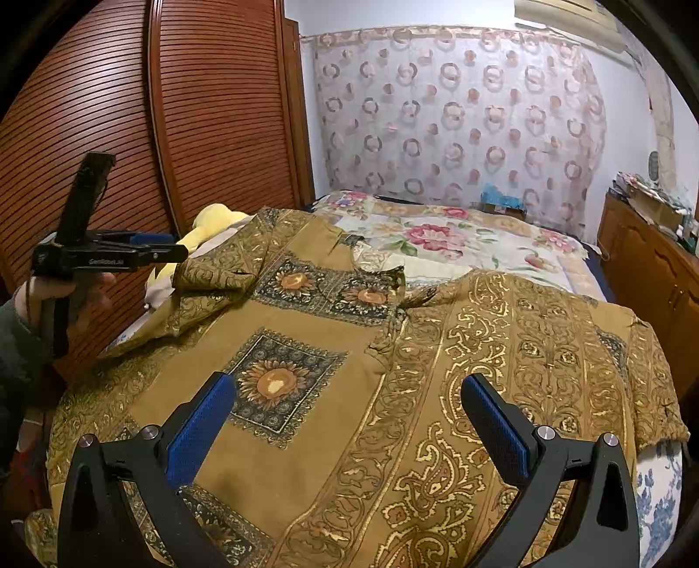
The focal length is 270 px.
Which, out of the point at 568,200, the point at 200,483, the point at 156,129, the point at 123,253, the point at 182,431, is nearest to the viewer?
the point at 182,431

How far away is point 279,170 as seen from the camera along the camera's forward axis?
3.905 feet

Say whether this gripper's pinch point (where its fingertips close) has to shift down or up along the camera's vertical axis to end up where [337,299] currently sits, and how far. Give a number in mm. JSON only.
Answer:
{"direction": "up", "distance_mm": 37}

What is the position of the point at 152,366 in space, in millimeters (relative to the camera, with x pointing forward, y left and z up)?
(228, 206, -70)

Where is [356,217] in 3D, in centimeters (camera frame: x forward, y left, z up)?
(127.3, -4.6, 39.8)

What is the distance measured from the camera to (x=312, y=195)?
229.4 cm

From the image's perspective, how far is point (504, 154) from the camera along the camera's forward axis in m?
1.48

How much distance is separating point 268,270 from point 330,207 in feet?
3.52

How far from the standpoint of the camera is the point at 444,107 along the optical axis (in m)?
1.48

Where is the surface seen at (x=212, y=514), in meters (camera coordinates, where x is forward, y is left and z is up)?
(0.115, 0.085, -0.135)

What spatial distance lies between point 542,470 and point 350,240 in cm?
38.9

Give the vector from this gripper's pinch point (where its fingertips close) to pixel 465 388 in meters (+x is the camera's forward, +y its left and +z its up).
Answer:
(-0.024, -0.050, -0.002)

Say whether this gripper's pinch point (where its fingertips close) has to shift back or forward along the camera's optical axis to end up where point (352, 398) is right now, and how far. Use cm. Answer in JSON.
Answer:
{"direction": "forward", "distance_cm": 6.6}

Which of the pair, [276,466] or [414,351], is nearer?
[276,466]

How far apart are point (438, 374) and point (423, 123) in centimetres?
199.8

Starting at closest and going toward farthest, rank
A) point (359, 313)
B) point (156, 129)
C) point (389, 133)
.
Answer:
point (359, 313) → point (156, 129) → point (389, 133)

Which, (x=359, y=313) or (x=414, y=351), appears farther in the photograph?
(x=359, y=313)

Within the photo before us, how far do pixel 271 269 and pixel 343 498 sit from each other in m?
0.28

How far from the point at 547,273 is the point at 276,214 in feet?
3.07

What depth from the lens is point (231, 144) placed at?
89.2cm

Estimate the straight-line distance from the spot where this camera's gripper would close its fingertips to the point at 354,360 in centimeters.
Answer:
9.7

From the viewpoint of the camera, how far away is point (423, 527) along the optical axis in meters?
0.11

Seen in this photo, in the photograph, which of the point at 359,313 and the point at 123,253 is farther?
the point at 359,313

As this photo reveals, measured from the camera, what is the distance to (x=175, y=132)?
0.66 metres

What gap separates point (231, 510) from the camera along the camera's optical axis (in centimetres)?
12.1

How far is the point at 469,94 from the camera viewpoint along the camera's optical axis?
4.370 feet

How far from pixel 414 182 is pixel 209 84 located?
1.61 m
